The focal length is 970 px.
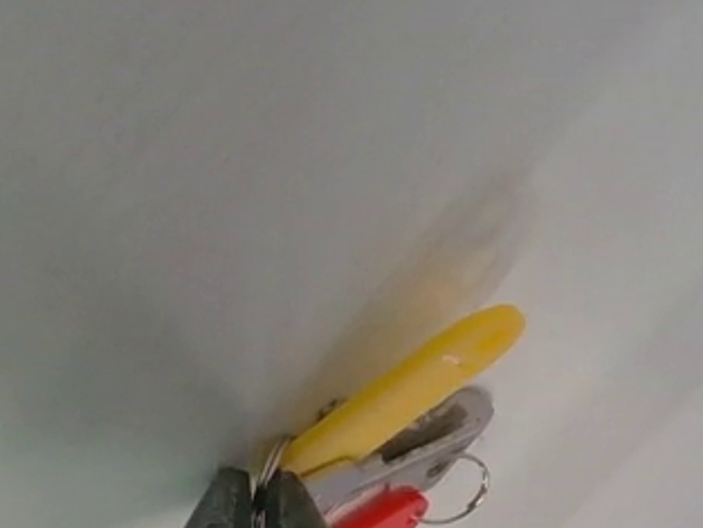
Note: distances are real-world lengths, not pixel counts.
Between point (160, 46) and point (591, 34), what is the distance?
2.66 inches

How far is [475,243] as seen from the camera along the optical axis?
0.491 feet

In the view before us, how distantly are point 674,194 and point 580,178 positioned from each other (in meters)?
0.037

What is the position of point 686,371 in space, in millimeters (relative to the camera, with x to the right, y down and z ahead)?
(92, 30, 274)

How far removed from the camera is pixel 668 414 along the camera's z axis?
0.957 ft

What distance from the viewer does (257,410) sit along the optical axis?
0.460ft

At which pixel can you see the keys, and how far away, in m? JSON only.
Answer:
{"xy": [409, 432], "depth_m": 0.170}

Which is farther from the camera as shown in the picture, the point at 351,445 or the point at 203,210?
the point at 351,445

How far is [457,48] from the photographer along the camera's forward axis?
0.117 meters

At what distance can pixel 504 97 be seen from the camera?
0.131 metres

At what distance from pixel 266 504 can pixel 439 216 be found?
47mm

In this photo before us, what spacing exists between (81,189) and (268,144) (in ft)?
0.074

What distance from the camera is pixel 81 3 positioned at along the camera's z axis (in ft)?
0.266

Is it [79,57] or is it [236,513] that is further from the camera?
[236,513]

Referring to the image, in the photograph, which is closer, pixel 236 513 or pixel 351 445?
pixel 236 513

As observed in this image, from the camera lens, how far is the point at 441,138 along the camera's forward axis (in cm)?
12.7

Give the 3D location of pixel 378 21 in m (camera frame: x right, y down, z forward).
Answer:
(0.002, -0.025, 0.106)

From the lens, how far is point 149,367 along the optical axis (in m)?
0.118
